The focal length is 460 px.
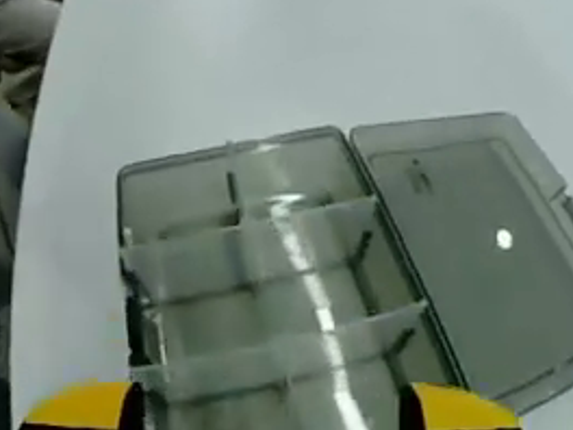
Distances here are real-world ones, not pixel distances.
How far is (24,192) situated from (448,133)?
26.5 cm

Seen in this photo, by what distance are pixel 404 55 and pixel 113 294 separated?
0.278 metres

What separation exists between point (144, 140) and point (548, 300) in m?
0.256

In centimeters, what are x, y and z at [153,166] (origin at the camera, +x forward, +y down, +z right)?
(21.4, -2.3, -6.4)

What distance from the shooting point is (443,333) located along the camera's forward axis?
0.165 meters

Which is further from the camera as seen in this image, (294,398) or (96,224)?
(96,224)

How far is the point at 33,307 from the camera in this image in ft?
0.711

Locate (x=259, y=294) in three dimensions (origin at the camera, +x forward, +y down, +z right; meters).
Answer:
(0.222, 0.039, -0.013)

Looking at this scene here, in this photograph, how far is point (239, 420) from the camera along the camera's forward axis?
0.185 m

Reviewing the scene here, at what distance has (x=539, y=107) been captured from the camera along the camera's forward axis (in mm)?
308

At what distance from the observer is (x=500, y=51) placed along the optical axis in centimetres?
35.3

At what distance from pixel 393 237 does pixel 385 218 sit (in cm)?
1.0

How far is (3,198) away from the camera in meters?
0.277

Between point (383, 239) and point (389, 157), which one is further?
point (389, 157)

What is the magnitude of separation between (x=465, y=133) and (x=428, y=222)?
0.238ft

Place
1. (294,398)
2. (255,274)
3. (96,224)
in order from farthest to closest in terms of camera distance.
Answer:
(96,224) → (255,274) → (294,398)

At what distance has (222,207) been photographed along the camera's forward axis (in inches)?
9.73

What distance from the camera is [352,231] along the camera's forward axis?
20.8cm

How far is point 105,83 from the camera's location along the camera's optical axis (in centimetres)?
32.9

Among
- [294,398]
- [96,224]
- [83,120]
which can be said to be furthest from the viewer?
[83,120]

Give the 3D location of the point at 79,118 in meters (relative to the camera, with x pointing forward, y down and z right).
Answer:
(0.306, -0.069, -0.152)

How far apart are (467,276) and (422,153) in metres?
0.078

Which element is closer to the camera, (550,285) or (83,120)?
(550,285)
